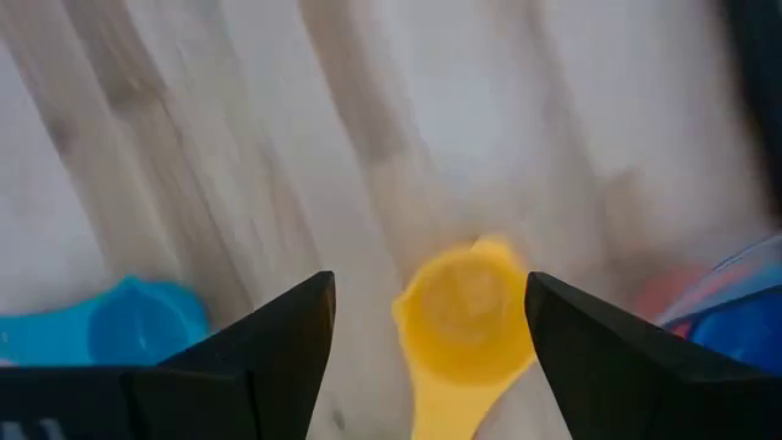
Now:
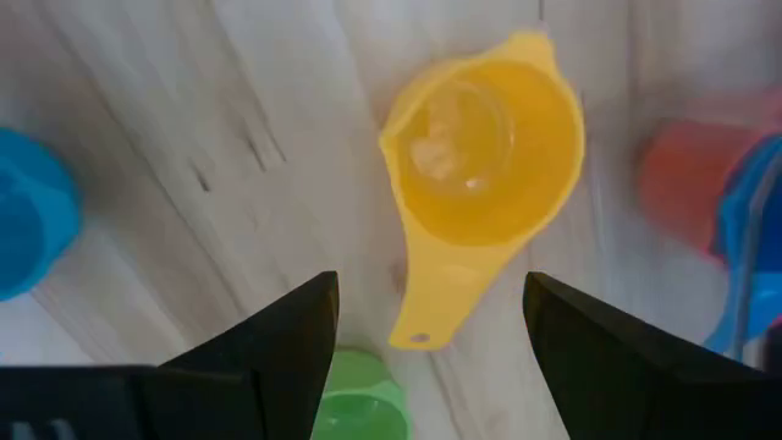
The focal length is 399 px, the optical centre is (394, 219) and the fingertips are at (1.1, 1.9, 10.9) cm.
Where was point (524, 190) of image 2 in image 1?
[513, 343]
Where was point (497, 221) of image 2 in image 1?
[491, 368]
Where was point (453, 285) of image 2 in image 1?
[454, 418]
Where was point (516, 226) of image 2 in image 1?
[503, 372]
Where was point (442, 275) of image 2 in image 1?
[445, 410]
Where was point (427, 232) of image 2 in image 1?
[433, 377]
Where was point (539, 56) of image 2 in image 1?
[499, 256]
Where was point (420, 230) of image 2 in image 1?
[428, 375]
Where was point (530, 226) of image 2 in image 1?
[514, 372]
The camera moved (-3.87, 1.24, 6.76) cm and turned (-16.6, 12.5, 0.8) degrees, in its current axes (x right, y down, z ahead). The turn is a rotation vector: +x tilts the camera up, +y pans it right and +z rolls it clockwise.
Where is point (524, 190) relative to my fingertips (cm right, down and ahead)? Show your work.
Match in image 1: (513, 343)
Lens distortion: small
Corrected for the turn = (513, 343) rotated by (16.6, -12.5, -0.8) degrees = (420, 220)
Disparity in x = 420 − 524 = -104 px
Pixels from centre = 420 − 394 = 26 px
Depth = (focal length × move right − pixels from centre × move ahead) / disparity = (399 × (-3.87) − 26 × 6.76) / (-104) = (-1544.13 − 175.76) / (-104) = -1719.89 / (-104) = 16.5 cm
Right of the camera = (x − centre x) × depth / focal length = (524 − 394) × 16.5 / 399 = 5.4 cm
Down from the camera = (y − centre y) × depth / focal length = (190 − 219) × 16.5 / 399 = -1.2 cm
From the fingertips = (right, down, depth) − fingertips = (5.4, -1.2, 16.5) − (1.1, 1.9, 10.9) = (4.3, -3.1, 5.6) cm
Is that point where the fingertips would close? no
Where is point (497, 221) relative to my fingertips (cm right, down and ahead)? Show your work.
Match in image 1: (491, 368)
Lens distortion: small
Corrected for the turn = (491, 368) rotated by (16.6, -12.5, -0.8) degrees = (400, 243)
Disparity in x = 400 − 497 = -97 px
Pixels from centre = 400 − 394 = 6 px
Depth = (focal length × move right − pixels from centre × move ahead) / disparity = (399 × (-3.87) − 6 × 6.76) / (-97) = (-1544.13 − 40.56) / (-97) = -1584.69 / (-97) = 16.3 cm
Right of the camera = (x − centre x) × depth / focal length = (497 − 394) × 16.3 / 399 = 4.2 cm
Down from the camera = (y − centre y) × depth / focal length = (221 − 219) × 16.3 / 399 = 0.1 cm
From the fingertips = (right, down, depth) − fingertips = (4.2, 0.1, 16.3) − (1.1, 1.9, 10.9) = (3.1, -1.8, 5.4) cm
Is that point where the fingertips would close? no
